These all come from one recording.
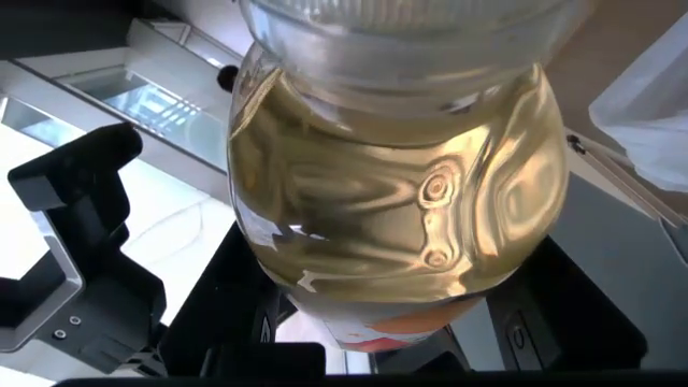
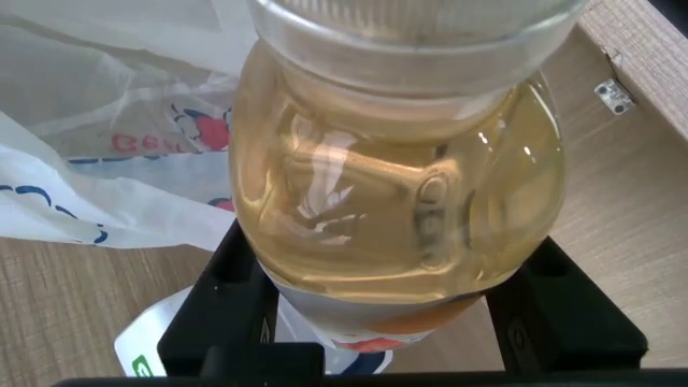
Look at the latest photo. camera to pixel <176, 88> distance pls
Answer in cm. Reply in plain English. That's 28.0 cm.
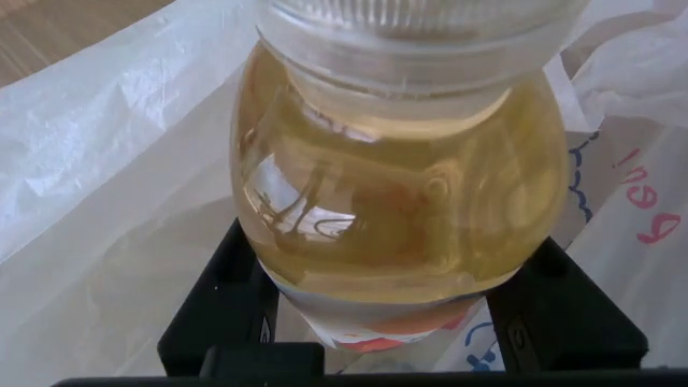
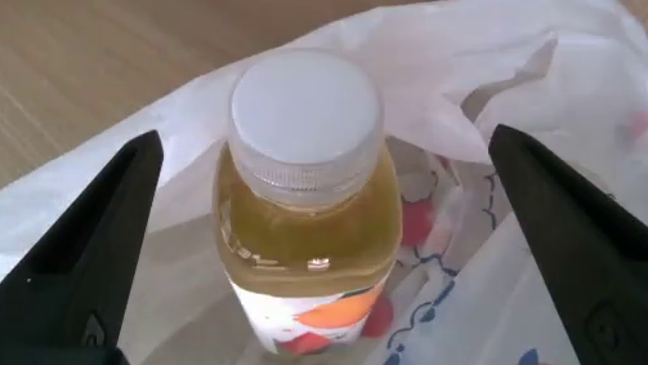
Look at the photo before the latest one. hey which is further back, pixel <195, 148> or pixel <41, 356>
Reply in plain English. Probably pixel <195, 148>.
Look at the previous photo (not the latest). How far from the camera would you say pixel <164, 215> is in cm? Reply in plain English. 20.4 cm.
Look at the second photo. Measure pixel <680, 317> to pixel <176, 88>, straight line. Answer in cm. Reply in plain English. About 45.2 cm, straight-line.
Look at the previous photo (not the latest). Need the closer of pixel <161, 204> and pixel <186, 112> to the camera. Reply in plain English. Pixel <161, 204> is the nearer one.
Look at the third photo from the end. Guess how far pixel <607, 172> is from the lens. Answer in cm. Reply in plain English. Estimated at 31.5 cm.
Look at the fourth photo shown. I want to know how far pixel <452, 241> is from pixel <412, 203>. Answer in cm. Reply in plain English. I get 3.3 cm.
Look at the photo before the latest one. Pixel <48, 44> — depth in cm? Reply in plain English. Roughly 30.4 cm from the viewpoint.
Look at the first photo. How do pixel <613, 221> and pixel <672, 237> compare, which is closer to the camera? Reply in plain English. Pixel <672, 237>.
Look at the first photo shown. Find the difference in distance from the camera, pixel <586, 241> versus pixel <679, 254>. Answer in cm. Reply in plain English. My estimate is 25.8 cm.
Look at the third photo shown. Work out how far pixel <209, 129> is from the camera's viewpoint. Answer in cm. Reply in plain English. Looks like 23.2 cm.
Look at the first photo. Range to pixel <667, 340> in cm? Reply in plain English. Roughly 92.3 cm.
